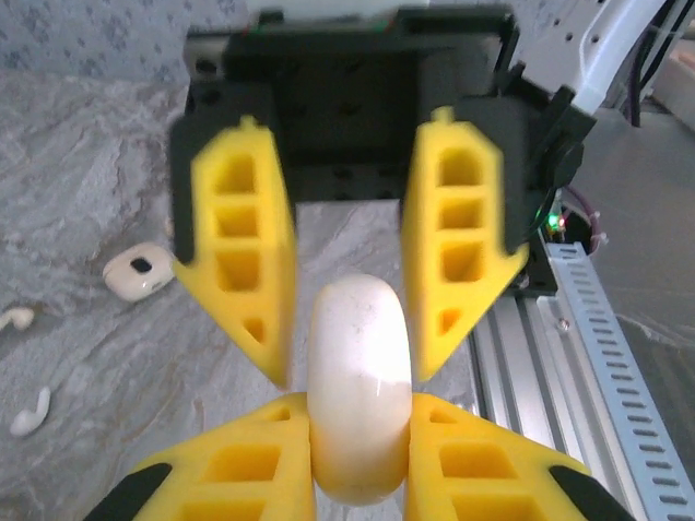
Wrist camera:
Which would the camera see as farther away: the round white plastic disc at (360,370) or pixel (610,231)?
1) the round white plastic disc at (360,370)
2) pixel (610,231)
2) pixel (610,231)
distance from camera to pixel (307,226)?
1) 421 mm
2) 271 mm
1) 421 mm
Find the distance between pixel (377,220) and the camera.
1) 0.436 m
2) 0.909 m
1) 0.436 m
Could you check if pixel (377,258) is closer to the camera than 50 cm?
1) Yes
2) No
1) Yes
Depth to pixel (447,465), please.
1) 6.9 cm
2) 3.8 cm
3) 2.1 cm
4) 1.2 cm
1) 6.9 cm
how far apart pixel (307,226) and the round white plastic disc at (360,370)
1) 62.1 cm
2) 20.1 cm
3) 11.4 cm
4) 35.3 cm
4) 35.3 cm
